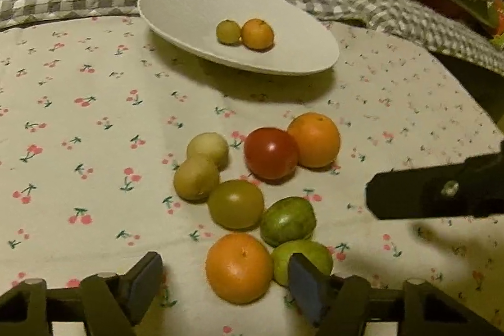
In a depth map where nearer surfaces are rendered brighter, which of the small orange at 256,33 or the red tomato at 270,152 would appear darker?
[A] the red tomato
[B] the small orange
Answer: [B]
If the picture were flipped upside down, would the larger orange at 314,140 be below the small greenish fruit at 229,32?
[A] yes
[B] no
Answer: [B]
